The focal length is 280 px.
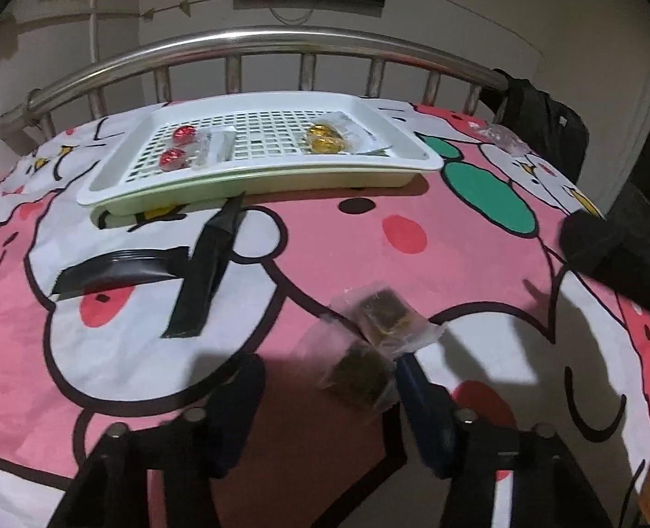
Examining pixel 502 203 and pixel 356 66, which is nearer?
pixel 502 203

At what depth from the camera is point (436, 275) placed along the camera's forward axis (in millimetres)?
178

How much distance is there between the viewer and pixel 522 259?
8.03 inches

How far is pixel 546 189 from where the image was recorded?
1.112ft

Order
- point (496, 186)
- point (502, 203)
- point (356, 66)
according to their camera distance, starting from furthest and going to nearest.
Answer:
point (356, 66) → point (496, 186) → point (502, 203)

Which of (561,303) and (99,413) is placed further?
(561,303)

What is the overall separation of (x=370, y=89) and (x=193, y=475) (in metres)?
0.632

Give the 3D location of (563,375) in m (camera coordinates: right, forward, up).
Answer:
(0.160, 0.128, -0.071)

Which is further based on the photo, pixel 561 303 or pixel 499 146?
pixel 499 146

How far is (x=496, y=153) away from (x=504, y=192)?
6.74 inches

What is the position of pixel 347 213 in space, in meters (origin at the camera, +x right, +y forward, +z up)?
(0.017, 0.213, 0.038)

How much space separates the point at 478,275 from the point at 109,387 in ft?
0.787

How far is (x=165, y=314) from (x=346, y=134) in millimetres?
231

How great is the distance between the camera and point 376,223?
0.684ft

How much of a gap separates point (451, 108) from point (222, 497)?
0.767m

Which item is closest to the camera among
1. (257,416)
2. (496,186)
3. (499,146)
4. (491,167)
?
(257,416)

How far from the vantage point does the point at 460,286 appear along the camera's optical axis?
173mm

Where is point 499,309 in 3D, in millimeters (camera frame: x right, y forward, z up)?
(117, 163, -28)

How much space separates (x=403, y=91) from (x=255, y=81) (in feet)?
1.022

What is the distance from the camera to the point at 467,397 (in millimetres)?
120

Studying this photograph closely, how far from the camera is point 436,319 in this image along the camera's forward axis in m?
0.154

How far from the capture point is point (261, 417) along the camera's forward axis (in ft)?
0.354

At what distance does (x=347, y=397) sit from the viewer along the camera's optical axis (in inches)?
4.65
